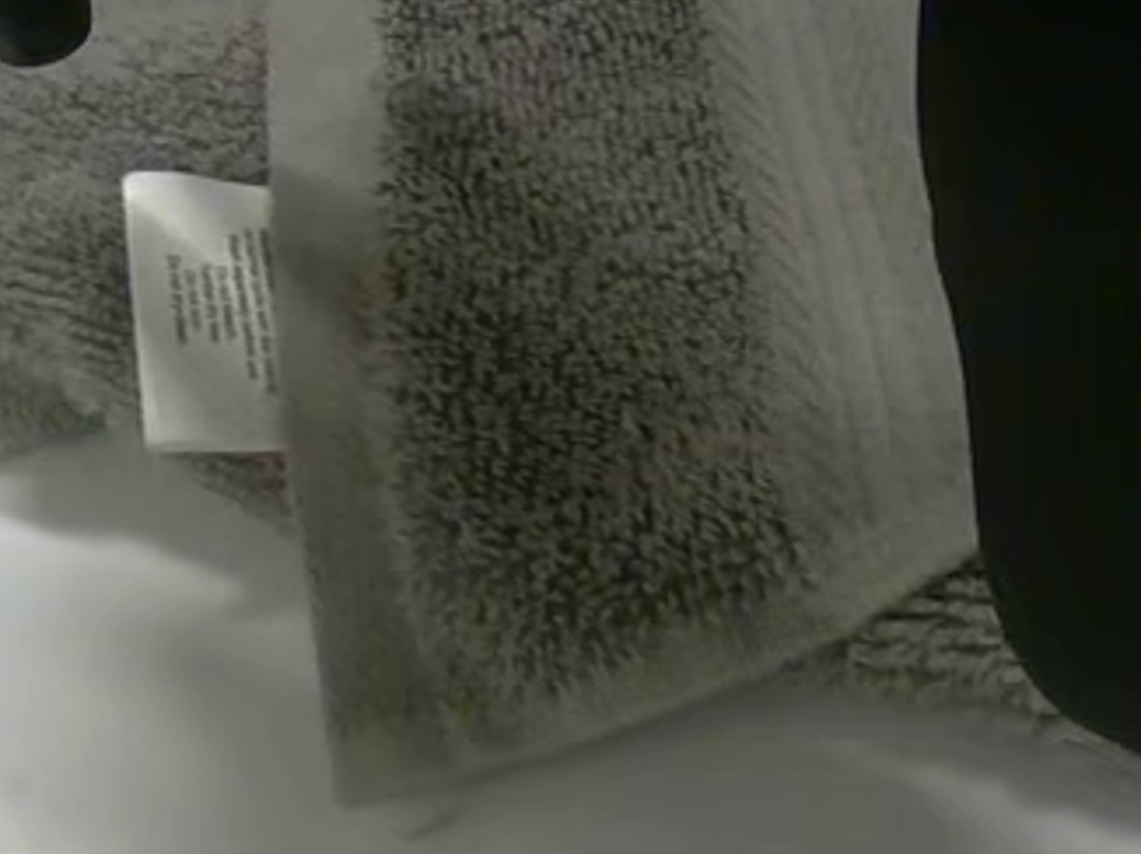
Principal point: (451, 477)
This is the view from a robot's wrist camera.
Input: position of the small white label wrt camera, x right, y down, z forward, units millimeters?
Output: (-36, -30, 200)
